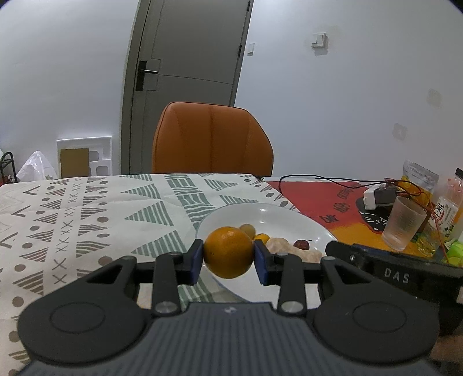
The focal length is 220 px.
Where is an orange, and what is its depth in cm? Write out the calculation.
Pixel: (229, 251)
Edge pixels: (228, 226), (228, 278)
Span in pixels = 278 - 226 = 52 px
Actual span ~ 3.4 cm
Distance from the camera = focal length * actual span / span in pixels = 220 * 3.4 / 52 = 14.4 cm
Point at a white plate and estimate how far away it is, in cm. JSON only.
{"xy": [275, 221], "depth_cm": 34.3}
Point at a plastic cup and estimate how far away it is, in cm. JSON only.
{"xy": [407, 216], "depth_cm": 32.7}
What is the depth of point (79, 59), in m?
1.03
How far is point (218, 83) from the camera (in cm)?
157.5
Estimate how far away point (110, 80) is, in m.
1.22
